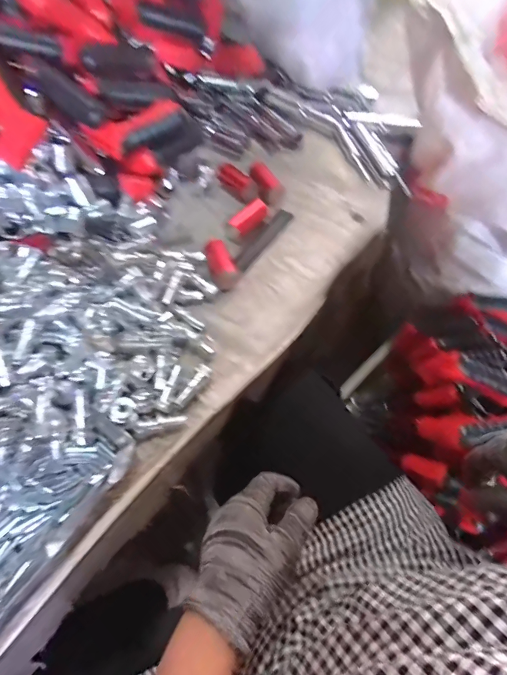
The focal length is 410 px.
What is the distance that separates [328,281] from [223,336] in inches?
6.36

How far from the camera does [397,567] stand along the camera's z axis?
0.44 meters

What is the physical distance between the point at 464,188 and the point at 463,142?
7.3 cm

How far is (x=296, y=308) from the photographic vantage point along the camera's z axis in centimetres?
50.0

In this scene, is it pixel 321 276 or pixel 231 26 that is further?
pixel 231 26

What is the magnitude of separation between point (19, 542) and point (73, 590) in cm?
6.3

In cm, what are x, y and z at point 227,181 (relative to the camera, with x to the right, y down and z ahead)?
(-3.8, -22.8, 59.8)

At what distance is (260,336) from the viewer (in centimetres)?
47.8

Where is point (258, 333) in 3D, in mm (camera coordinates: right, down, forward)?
(6, -4, 479)

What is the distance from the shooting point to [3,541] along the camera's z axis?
0.35 metres

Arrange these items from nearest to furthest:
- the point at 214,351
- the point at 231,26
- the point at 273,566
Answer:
the point at 273,566, the point at 214,351, the point at 231,26

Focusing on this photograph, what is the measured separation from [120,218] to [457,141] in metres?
0.45

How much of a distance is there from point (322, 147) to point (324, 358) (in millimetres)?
664

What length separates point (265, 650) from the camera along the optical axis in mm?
403

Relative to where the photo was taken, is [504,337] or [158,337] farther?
[504,337]

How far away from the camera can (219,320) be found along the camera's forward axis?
1.600 feet

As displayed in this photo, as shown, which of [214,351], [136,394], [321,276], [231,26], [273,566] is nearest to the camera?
[273,566]

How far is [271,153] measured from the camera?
2.204ft

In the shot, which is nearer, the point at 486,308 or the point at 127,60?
the point at 127,60

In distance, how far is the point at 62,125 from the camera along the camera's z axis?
1.730 feet

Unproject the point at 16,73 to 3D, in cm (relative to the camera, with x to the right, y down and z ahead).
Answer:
(-28.6, -31.9, 49.2)

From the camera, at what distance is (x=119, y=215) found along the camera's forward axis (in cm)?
52.1

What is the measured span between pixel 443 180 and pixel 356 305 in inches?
21.50
